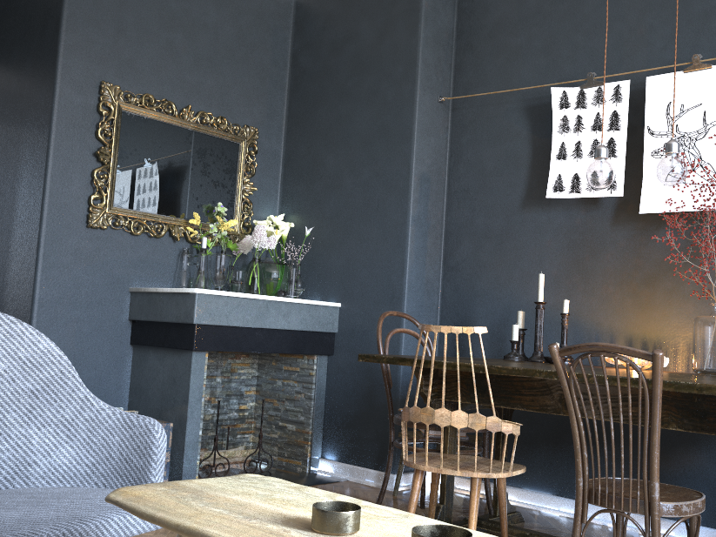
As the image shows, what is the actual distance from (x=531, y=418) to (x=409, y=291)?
2.99 ft

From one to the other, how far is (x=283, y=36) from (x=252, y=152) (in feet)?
2.74

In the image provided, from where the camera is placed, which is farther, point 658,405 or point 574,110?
point 574,110

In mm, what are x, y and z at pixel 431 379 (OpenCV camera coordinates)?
(246, 371, 2585)

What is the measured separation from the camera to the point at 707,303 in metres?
3.34

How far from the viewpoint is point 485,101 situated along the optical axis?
4.28 metres

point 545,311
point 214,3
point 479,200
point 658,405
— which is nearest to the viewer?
point 658,405

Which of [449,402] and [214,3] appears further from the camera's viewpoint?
[214,3]

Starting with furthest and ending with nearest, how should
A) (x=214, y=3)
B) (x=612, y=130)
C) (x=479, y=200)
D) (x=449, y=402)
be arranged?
(x=214, y=3) → (x=479, y=200) → (x=612, y=130) → (x=449, y=402)

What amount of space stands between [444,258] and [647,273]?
119 centimetres

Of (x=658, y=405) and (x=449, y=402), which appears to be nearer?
(x=658, y=405)

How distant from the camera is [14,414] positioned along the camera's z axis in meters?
1.77

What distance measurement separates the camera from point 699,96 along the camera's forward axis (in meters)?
3.36

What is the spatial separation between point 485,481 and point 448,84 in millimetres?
2256

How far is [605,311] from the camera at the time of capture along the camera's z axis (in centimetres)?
366

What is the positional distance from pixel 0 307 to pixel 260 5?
7.77 feet

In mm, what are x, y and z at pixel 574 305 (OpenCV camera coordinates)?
(1066, 184, 3772)

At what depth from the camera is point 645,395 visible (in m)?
2.02

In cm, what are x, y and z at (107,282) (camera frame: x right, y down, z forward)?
(-131, 7, 408)

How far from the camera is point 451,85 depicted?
14.6 ft

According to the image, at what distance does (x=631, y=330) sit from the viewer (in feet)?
11.7

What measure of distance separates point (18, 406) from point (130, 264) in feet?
8.07

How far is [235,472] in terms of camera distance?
4.17m
